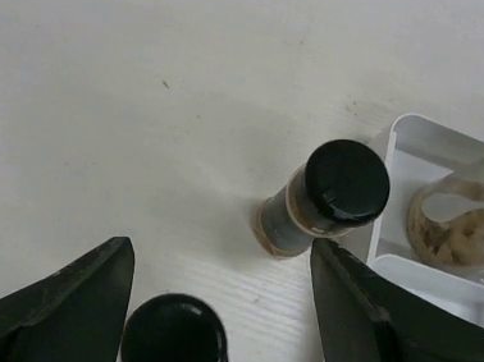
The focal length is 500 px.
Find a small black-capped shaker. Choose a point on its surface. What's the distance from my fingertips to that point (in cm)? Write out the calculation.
Where the fingertips would meet: pixel (220, 249), depth: about 14.9 cm
Small black-capped shaker: pixel (338, 192), depth: about 22.0 cm
Forward = object depth - fingertip depth = 22.0 - 14.9 = 7.1 cm
Right of the fingertips: about 5.0 cm
Down from the fingertips: about -1.7 cm
Distance = sqrt(forward^2 + right^2 + down^2) = sqrt(7.1^2 + 5.0^2 + (-1.7)^2) = 8.8 cm
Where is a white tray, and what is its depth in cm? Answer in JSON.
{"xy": [420, 149], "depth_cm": 34.8}
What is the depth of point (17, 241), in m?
0.285
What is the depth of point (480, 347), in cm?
6.8
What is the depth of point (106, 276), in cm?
12.4
